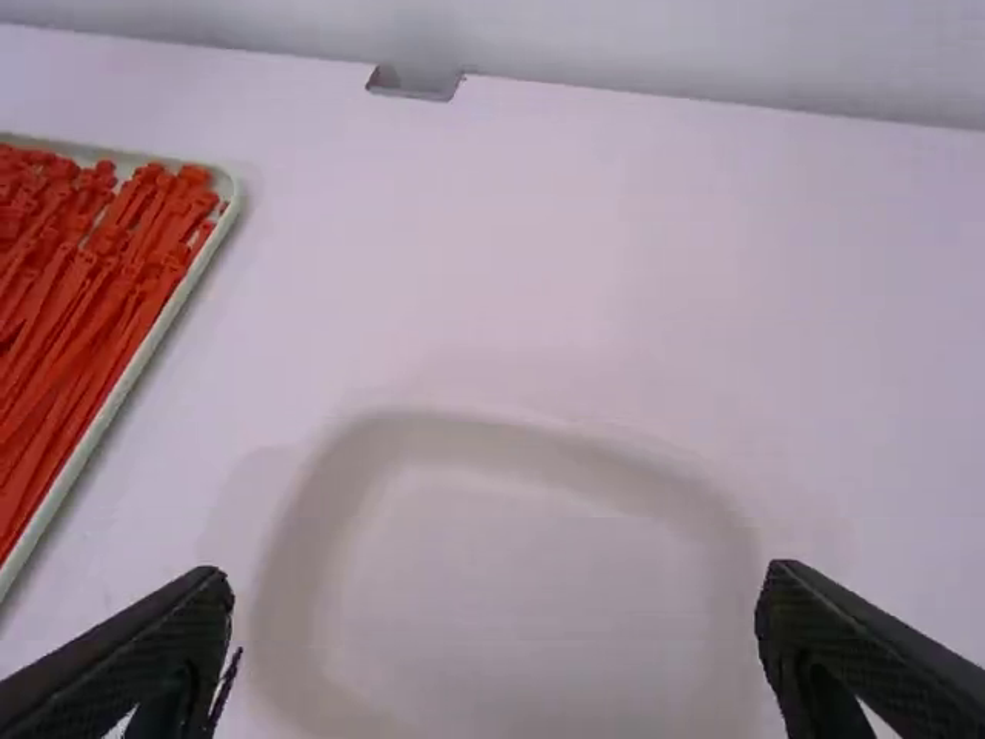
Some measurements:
fingertips to the dish near (508, 445), forward component along the gripper's axis only? Answer: About 15.3 cm.
How much lateral travel brings the tool tip in line with the dish near (508, 445)? Answer: 0.5 cm to the right.
